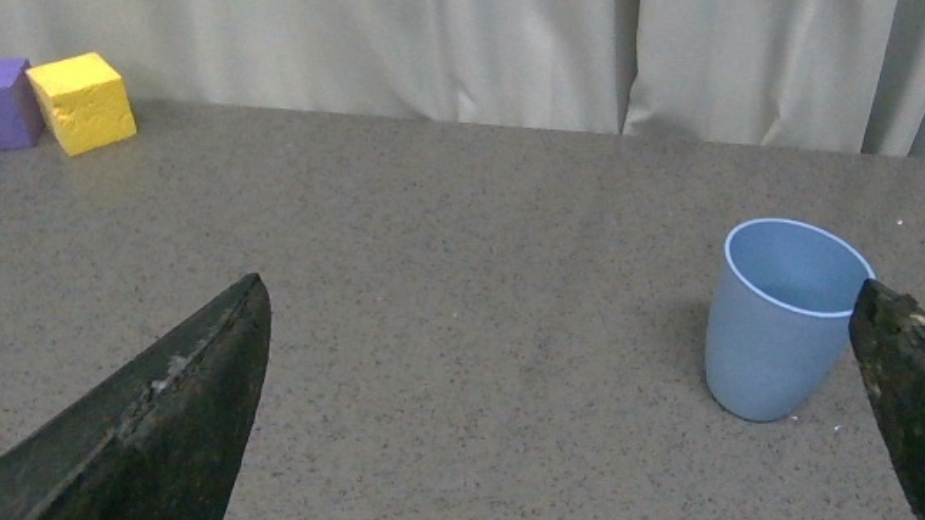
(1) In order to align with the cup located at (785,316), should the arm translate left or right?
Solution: right
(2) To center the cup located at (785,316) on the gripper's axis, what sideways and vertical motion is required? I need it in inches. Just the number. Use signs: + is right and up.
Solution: [5.2, -6.4]
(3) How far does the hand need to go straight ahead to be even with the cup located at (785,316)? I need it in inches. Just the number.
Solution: 7.1
